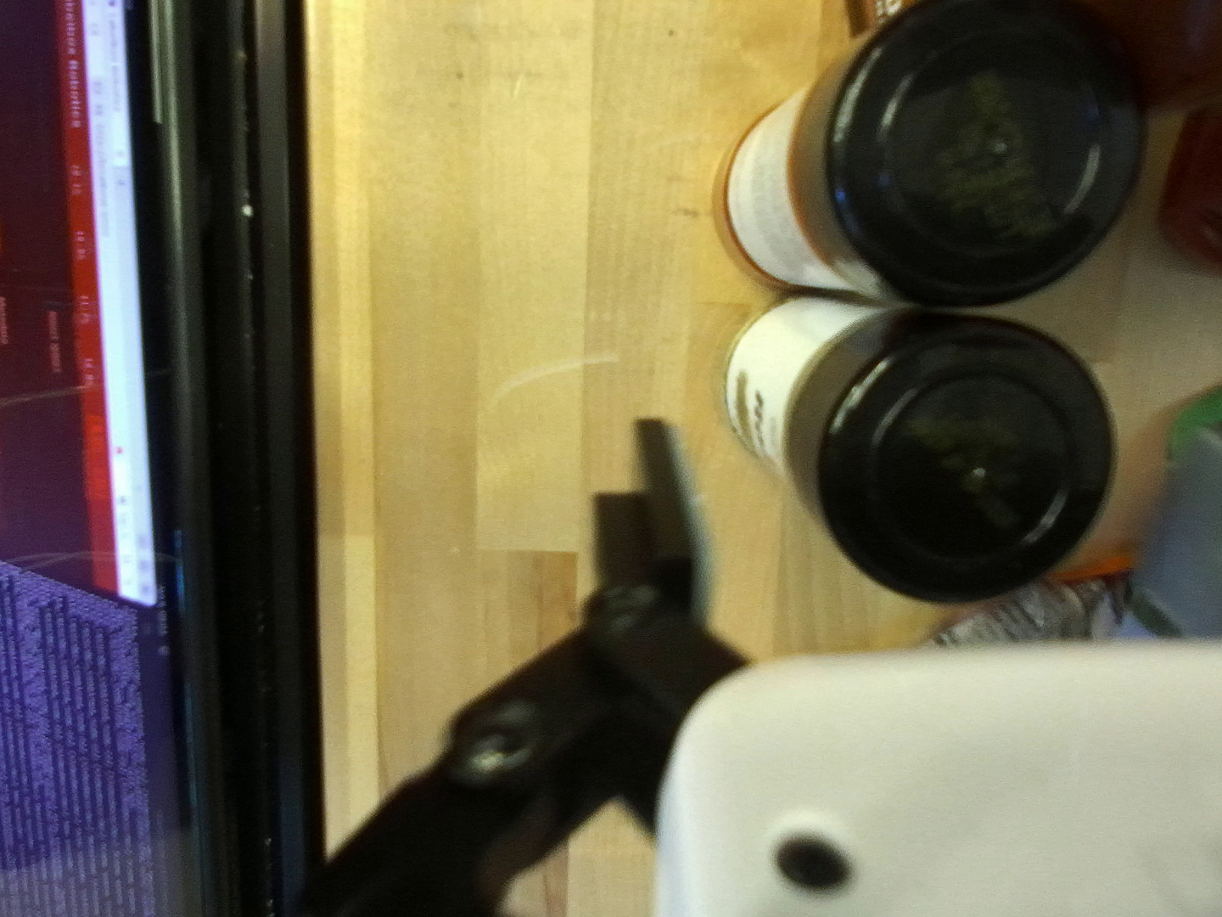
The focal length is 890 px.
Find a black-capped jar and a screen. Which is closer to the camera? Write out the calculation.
Black-capped jar: at (956, 452), depth: about 13.3 cm
Screen: at (4, 681), depth: about 28.0 cm
Comparison: 13.3 < 28.0
Answer: black-capped jar
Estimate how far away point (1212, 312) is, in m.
0.234
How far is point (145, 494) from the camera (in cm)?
22.9
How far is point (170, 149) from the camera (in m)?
0.210
